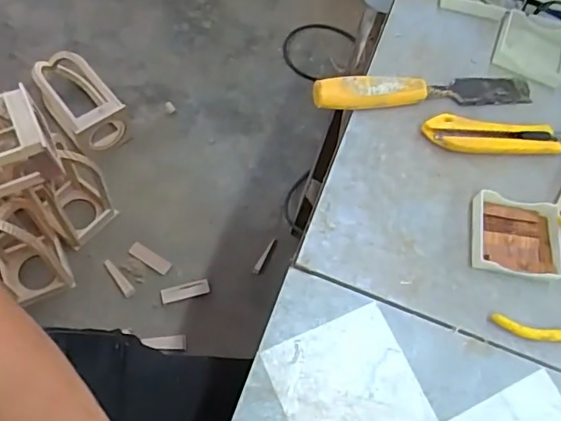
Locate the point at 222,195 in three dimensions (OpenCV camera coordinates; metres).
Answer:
(-0.137, -0.036, 1.244)

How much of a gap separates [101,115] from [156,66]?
0.925 ft

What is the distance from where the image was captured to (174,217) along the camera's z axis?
1.215m

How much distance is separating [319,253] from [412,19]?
0.303m

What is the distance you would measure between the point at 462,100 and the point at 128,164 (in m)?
0.889

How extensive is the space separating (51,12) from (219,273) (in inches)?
33.82

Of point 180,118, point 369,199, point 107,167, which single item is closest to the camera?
point 369,199

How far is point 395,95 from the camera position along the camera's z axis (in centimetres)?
51.2

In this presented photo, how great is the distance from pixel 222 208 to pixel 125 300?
0.299 meters

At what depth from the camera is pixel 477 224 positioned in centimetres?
47.5

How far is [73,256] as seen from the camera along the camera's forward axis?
112.5 cm

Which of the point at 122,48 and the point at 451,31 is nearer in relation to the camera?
the point at 451,31

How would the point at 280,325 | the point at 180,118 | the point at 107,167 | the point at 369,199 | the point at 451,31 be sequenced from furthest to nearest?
the point at 180,118 → the point at 107,167 → the point at 451,31 → the point at 369,199 → the point at 280,325

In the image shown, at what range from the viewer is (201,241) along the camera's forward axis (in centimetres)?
119.3

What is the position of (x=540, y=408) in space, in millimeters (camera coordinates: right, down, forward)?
(210, 160, 426)

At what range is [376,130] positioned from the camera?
0.508 metres

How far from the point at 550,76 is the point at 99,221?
0.922 m

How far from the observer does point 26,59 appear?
54.55 inches

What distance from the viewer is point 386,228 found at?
47.2 centimetres

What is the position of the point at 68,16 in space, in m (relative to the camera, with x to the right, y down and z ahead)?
(-0.567, -0.519, 1.410)

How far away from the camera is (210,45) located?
4.709 ft

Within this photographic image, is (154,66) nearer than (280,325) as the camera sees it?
No

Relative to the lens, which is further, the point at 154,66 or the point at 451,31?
the point at 154,66
